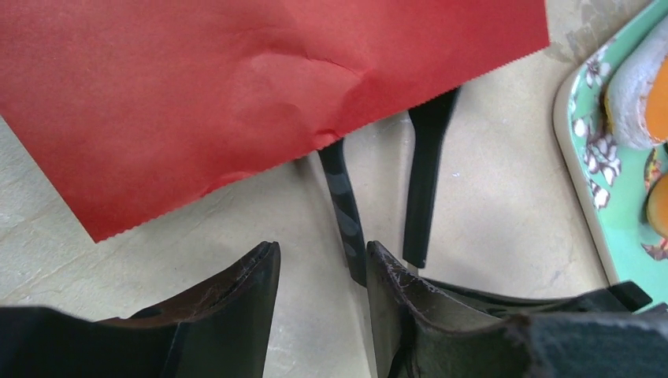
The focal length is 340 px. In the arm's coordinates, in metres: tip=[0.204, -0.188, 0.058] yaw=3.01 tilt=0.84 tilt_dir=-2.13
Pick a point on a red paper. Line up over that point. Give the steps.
Red paper: pixel (168, 94)
Spot straight below the gripper: (288, 226)
Error right in the image ≈ -0.058 m
Error up in the image ≈ 0.060 m
Image right, in the arm's axes = (cos(yaw), sin(yaw)) = (cos(3.01), sin(3.01)) = (-0.991, 0.131)
Image up, in the arm's axes = (-sin(yaw), cos(yaw)) = (-0.131, -0.991)
Move = error right × image right + error up × image up = -0.058 × (-0.991, 0.131) + 0.060 × (-0.131, -0.991) = (0.050, -0.067) m
Goal = tip + move = (0.204, -0.188) + (0.050, -0.067) = (0.254, -0.255) m
Distance to move = √(0.050² + (-0.067)²) = 0.084 m
Lined up before moving (within 0.02 m)? 0.084 ≥ 0.02, so no
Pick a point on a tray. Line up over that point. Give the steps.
Tray: pixel (615, 172)
Spot straight below the gripper: (288, 226)
Error right in the image ≈ 0.304 m
Error up in the image ≈ 0.029 m
Image right, in the arm's axes = (cos(yaw), sin(yaw)) = (cos(3.01), sin(3.01)) = (-0.991, 0.131)
Image up, in the arm's axes = (-sin(yaw), cos(yaw)) = (-0.131, -0.991)
Move = error right × image right + error up × image up = 0.304 × (-0.991, 0.131) + 0.029 × (-0.131, -0.991) = (-0.305, 0.011) m
Goal = tip + move = (0.204, -0.188) + (-0.305, 0.011) = (-0.101, -0.177) m
Distance to move = √((-0.305)² + 0.011²) = 0.305 m
Lined up before moving (within 0.02 m)? 0.305 ≥ 0.02, so no
